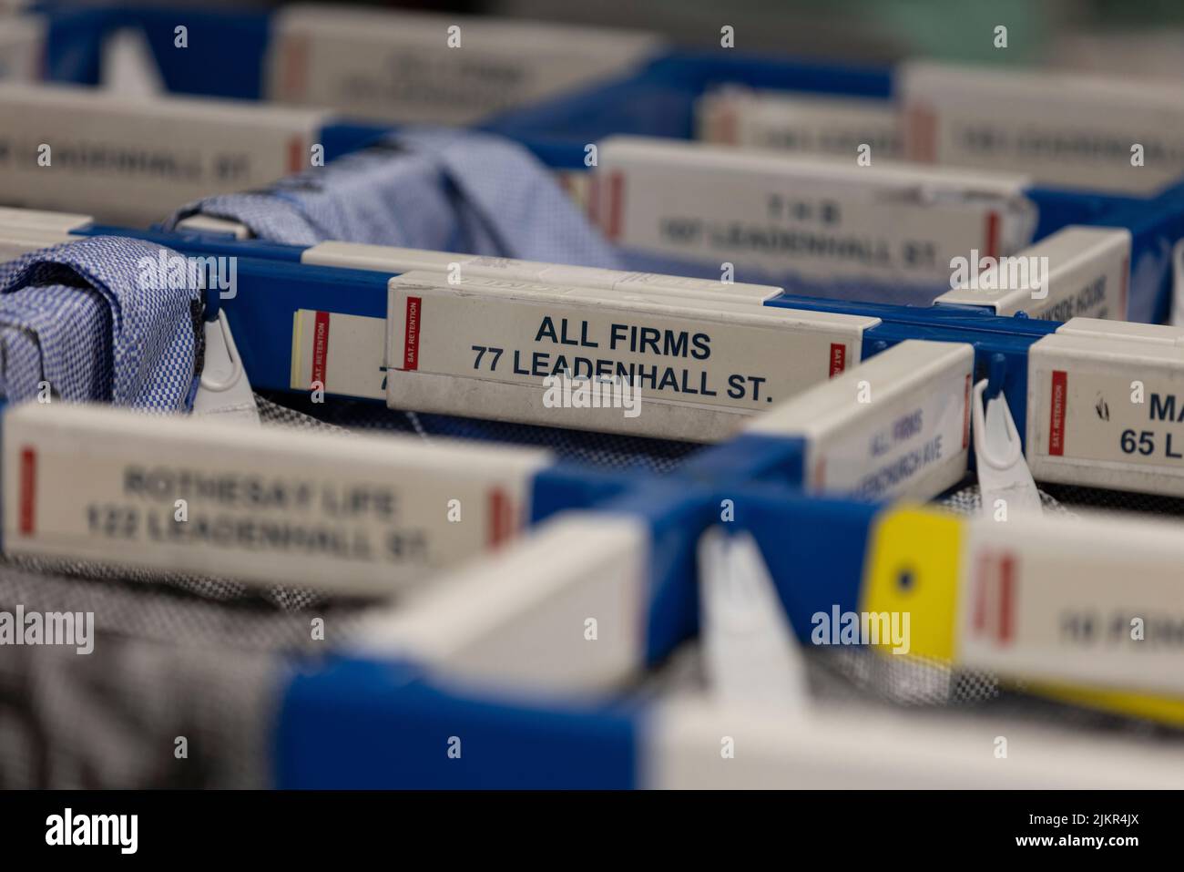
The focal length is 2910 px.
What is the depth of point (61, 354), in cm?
93.7
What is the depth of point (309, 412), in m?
1.066
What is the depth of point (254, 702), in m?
0.693
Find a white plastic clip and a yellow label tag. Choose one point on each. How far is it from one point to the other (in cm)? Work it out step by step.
White plastic clip: pixel (746, 627), depth ≈ 76.8 cm
Yellow label tag: pixel (916, 576), depth ≈ 76.9 cm
Gap across the image ≈ 4.7 cm
Depth gap = 76.9 − 76.8 = 0.1 cm
Distance = √(gap across the image² + depth gap²) = √(4.7² + 0.1²) = 4.7 cm
